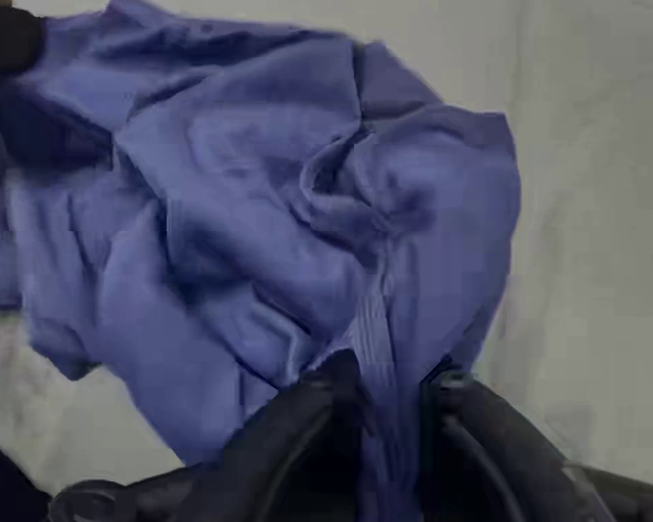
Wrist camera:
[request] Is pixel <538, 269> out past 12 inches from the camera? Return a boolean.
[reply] false
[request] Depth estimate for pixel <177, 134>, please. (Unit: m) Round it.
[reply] 0.14 meters from the camera.
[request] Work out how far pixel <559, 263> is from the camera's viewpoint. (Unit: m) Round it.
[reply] 0.15 meters from the camera.
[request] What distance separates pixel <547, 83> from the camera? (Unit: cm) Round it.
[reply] Maybe 17 centimeters.
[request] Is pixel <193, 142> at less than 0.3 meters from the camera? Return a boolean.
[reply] true
